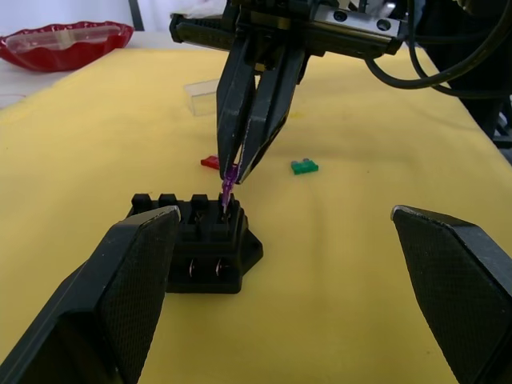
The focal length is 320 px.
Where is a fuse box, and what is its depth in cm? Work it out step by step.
Location: (196, 240)
Endpoints: (194, 292), (196, 195)
Size in the image = √((196 − 194)² + (292 − 195)²) = 97 px
Real size ≈ 4.9 cm
Distance = focal length × real size / size in the image = 320 × 4.9 / 97 = 16.2 cm
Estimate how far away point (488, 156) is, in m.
0.244
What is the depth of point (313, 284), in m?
0.157
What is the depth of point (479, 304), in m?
0.063
